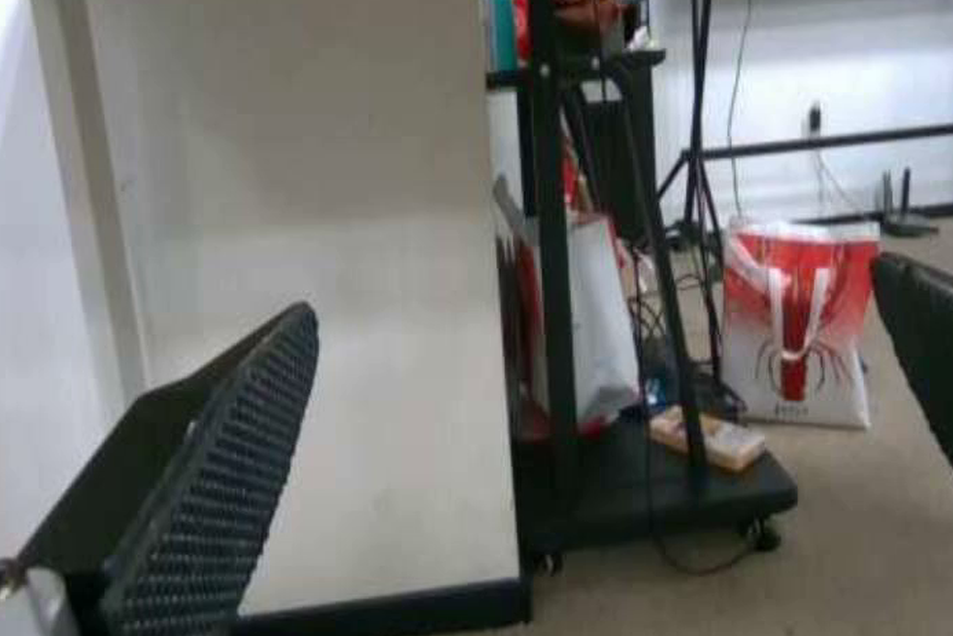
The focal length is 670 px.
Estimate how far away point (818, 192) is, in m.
3.049
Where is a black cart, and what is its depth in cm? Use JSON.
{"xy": [642, 470], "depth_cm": 108.3}
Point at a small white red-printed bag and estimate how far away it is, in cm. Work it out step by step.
Location: (798, 325)
Opposite edges: (722, 320), (862, 326)
Size in the image = sqrt((862 - 722)^2 + (326 - 320)^2) = 140 px
Physical size ≈ 26.5 cm
Depth = focal length * physical size / size in the image = 670 * 26.5 / 140 = 126.8 cm
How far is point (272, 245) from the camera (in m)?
0.841
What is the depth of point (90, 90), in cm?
72.0
